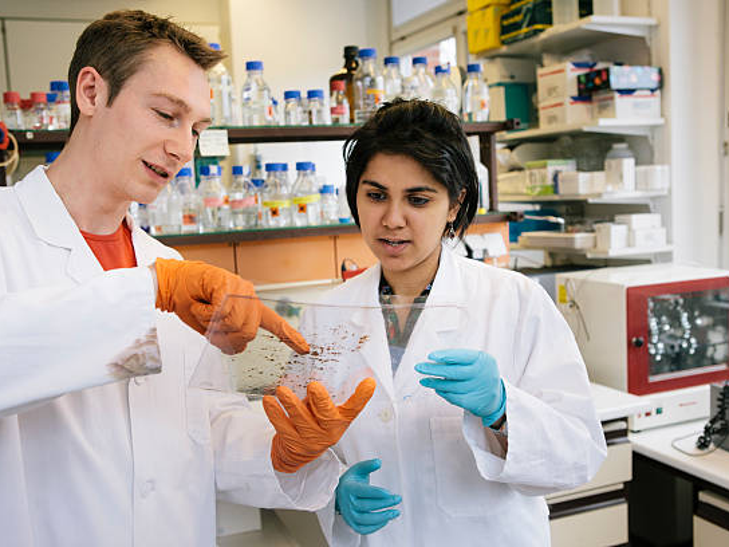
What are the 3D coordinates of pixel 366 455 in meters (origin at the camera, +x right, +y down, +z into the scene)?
(0.00, 0.36, 1.33)

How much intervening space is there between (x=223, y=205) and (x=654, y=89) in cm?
201

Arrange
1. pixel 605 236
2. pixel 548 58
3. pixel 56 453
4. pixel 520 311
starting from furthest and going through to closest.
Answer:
pixel 548 58 → pixel 605 236 → pixel 520 311 → pixel 56 453

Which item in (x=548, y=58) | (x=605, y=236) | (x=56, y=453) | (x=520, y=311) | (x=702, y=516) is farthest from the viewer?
(x=548, y=58)

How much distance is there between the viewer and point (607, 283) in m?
2.55

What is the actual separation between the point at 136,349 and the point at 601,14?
3.01 metres

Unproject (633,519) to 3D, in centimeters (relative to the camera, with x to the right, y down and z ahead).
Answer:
(117, 107, 292)

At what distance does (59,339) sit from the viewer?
928 mm

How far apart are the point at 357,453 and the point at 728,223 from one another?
2452 millimetres

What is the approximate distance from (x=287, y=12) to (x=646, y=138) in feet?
10.2

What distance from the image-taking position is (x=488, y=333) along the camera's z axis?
4.54ft

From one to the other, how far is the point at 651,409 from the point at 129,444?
6.36 feet

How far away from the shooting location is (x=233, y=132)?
2299mm

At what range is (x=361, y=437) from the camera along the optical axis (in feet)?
4.38

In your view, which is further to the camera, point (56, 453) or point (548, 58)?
point (548, 58)

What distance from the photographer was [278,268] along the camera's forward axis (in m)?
2.54

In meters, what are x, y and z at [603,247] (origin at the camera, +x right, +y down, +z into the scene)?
(1.07, -0.12, 3.01)

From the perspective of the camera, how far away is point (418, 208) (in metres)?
1.40

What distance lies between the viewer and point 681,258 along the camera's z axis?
3119 millimetres

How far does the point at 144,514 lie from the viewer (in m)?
1.16

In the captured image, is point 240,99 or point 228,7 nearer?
point 240,99

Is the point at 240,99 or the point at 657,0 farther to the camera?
the point at 657,0

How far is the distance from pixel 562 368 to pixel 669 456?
1.14 meters
